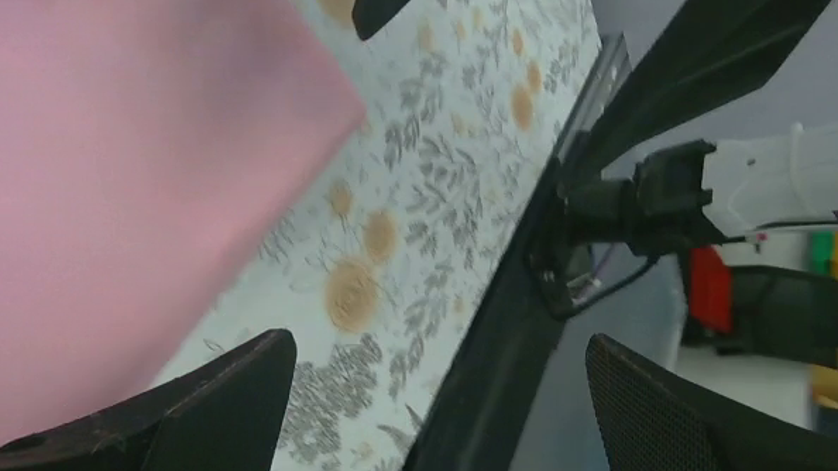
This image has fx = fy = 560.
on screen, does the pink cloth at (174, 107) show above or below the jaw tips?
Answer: Above
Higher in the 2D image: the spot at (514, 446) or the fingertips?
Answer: The fingertips
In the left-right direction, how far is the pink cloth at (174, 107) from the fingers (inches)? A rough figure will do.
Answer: Left: 4 in
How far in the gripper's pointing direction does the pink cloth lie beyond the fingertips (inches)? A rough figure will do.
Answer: 5 in
